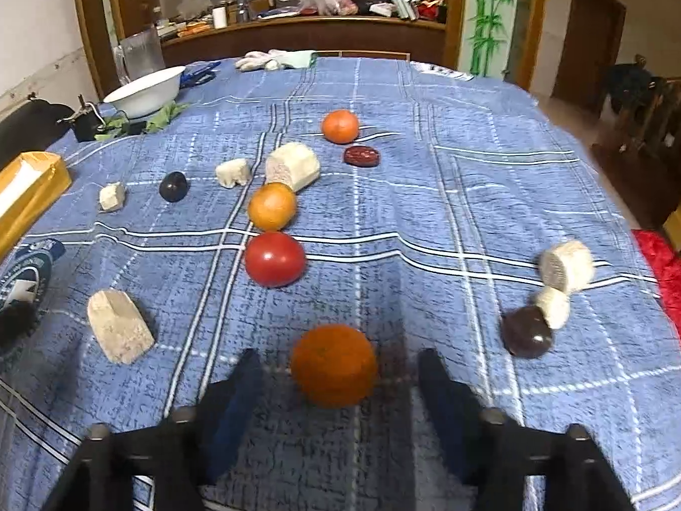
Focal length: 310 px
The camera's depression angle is 48 deg.
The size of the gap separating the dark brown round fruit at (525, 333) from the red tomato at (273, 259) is 11 cm.
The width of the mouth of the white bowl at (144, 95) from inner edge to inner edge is 13 cm.
